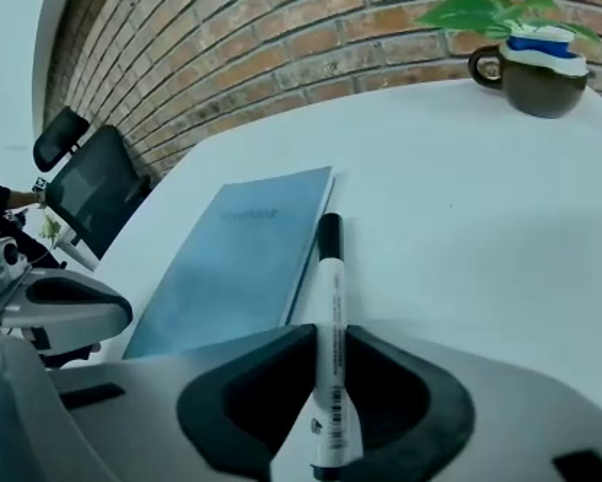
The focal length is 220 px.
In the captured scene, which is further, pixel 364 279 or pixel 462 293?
pixel 364 279

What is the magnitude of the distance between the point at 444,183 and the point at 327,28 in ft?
1.35

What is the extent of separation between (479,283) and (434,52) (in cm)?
43.8

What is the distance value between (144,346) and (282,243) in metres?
0.15

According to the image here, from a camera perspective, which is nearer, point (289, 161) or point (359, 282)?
point (359, 282)

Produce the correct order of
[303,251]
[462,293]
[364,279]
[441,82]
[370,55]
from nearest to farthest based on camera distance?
[462,293], [364,279], [303,251], [441,82], [370,55]

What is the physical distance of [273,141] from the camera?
0.31 metres

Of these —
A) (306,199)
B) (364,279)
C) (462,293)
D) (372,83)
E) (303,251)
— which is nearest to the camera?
(462,293)

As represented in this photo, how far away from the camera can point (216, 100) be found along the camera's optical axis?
546 mm

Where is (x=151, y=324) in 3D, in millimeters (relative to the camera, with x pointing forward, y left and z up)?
(181, 137, -77)

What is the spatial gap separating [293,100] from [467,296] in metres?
0.54

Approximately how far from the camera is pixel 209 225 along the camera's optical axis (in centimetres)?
22.9

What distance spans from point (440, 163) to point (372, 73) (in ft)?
1.13

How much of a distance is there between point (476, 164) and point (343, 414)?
0.645 feet

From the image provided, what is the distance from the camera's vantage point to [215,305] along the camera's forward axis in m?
0.16

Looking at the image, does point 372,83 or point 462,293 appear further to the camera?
point 372,83

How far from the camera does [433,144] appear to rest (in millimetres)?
169

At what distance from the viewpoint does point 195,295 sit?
0.18 metres

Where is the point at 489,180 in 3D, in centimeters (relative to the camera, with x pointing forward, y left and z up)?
(12.2, -13.8, 4.3)

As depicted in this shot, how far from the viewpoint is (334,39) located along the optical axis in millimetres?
327

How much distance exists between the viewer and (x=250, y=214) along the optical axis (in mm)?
208

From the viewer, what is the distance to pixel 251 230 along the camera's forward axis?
0.19 meters

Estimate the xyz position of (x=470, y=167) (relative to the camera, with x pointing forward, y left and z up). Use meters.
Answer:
(0.136, -0.133, 0.057)
